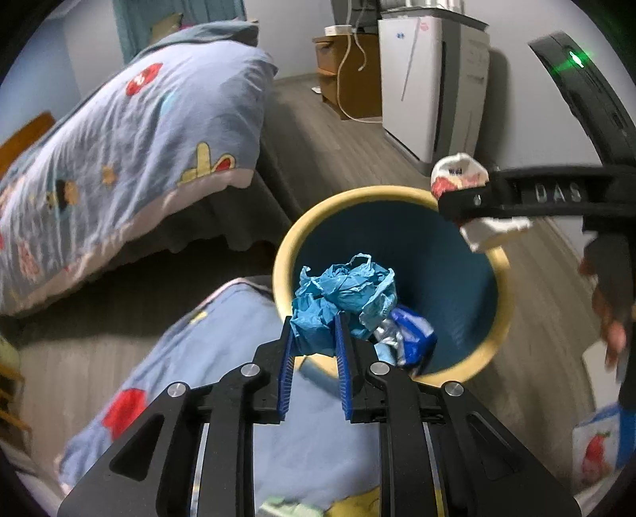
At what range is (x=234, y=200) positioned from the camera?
0.40 metres

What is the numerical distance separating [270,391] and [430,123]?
823 mm

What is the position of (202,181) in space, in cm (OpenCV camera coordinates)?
(-13.0, -9.1, 24.2)

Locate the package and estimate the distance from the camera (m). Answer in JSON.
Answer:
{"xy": [457, 175], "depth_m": 0.155}

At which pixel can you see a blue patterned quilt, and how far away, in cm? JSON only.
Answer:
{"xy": [131, 159], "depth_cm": 26.8}

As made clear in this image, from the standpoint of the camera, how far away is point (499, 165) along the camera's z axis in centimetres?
66.4

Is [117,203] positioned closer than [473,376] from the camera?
No

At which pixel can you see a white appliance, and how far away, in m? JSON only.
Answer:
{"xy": [429, 92], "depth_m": 0.545}

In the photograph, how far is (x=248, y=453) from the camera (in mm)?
44

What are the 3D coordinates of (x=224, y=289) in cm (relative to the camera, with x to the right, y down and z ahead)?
(-11.3, 3.2, 28.0)

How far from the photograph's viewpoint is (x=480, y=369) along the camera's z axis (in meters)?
0.16

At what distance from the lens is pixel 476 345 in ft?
0.63

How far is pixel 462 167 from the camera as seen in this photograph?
156mm

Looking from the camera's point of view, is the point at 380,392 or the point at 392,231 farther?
the point at 392,231

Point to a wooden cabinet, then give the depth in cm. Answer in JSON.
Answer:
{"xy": [350, 72], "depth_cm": 94.3}

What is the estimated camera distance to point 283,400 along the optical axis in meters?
0.07

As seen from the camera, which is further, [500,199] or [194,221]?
[194,221]

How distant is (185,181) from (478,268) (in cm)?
37.0

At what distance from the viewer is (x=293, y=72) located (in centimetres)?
216.8

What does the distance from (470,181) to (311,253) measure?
19.8 centimetres

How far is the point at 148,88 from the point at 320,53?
131.1cm

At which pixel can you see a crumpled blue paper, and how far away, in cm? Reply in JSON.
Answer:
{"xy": [346, 294], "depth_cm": 12.5}
